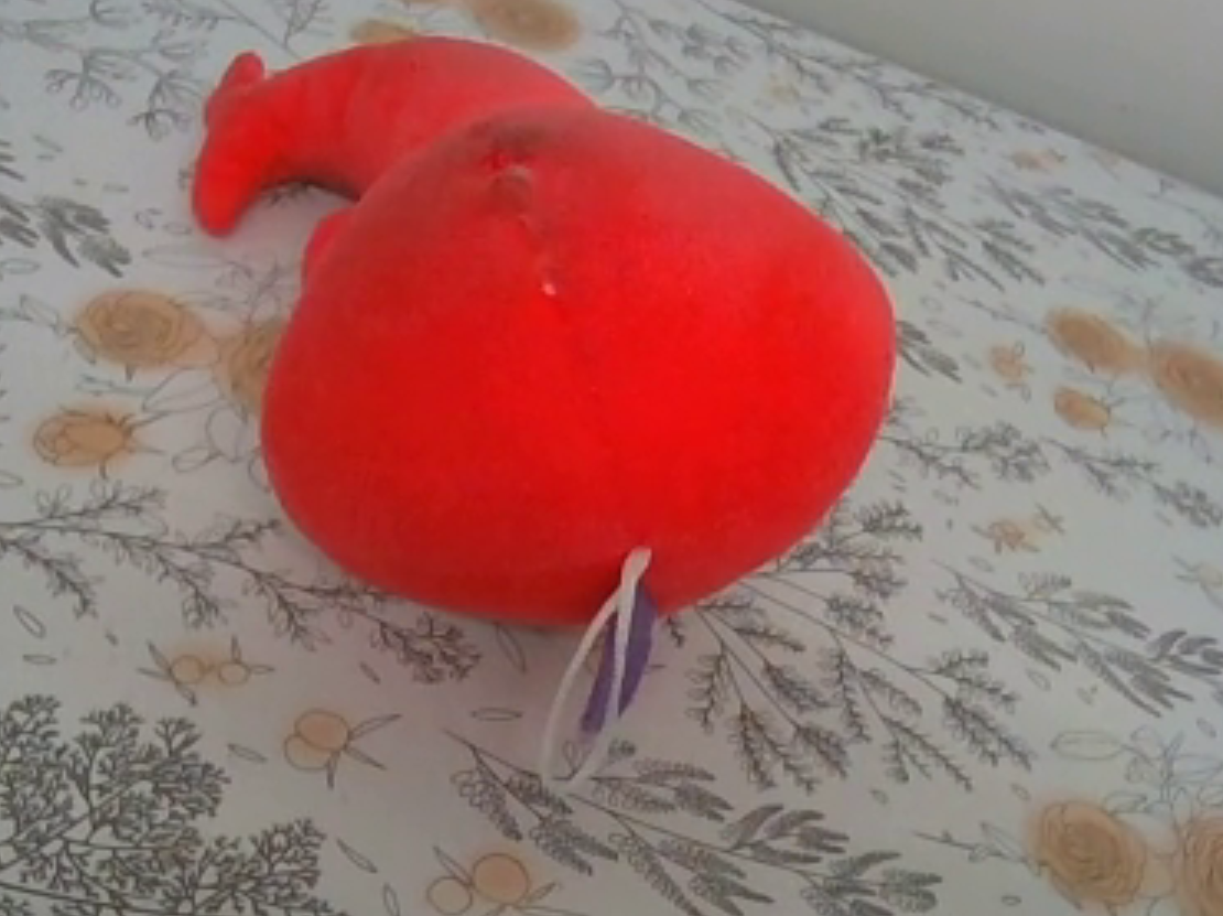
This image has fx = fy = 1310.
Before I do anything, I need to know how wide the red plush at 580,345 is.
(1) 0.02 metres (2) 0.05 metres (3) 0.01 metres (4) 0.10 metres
(4) 0.10 metres
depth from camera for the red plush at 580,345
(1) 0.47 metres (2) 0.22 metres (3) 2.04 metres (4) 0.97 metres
(2) 0.22 metres
